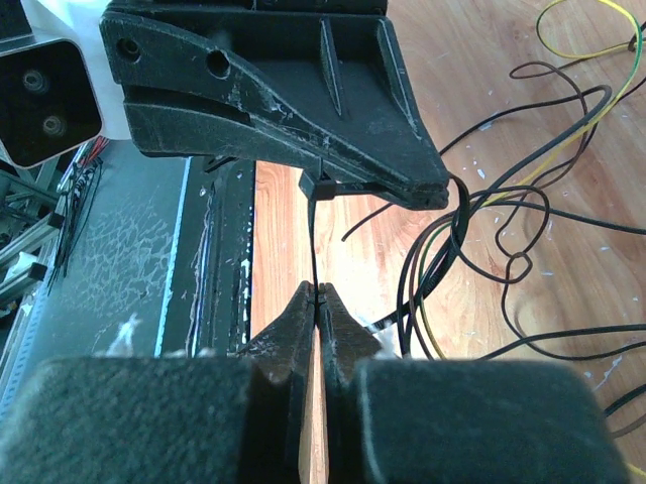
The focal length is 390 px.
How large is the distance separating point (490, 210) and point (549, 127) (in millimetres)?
66

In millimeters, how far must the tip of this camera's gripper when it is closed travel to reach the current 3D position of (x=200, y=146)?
68

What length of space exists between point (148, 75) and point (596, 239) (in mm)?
229

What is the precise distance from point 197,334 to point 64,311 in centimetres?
33.5

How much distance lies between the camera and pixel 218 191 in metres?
0.461

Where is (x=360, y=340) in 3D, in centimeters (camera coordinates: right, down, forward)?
(0.9, 2.3, 9.0)

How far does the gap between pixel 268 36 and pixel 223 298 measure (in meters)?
0.279

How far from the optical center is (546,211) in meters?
0.231

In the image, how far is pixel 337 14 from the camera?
5.55 inches

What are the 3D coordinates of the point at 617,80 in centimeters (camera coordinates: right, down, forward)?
(18.3, -9.8, 23.9)

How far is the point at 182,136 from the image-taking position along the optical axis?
151mm

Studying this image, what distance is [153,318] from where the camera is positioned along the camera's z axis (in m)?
0.430

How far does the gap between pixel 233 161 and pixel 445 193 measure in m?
0.391

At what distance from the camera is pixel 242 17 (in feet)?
0.444

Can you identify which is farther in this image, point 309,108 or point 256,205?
point 256,205

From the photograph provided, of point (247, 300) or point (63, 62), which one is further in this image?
point (247, 300)

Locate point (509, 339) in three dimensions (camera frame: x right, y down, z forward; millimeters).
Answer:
(104, 55, 215)

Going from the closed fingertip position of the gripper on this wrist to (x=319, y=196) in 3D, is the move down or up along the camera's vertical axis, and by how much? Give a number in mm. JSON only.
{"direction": "up", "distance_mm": 33}

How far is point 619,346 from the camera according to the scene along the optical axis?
0.186 metres

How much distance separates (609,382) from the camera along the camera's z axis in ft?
0.600

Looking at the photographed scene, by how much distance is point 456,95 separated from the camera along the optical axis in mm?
308

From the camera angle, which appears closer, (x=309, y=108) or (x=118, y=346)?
(x=309, y=108)

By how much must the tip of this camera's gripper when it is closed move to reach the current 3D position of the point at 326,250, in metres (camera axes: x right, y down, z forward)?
(0.012, -0.010, 0.172)

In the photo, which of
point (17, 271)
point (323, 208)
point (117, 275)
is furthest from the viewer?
point (17, 271)

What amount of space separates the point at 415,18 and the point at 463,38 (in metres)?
0.072

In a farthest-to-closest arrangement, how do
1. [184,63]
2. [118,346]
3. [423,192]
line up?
[118,346] → [184,63] → [423,192]

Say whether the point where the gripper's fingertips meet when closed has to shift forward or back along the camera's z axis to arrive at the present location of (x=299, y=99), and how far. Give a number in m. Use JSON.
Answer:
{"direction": "back", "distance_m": 0.022}
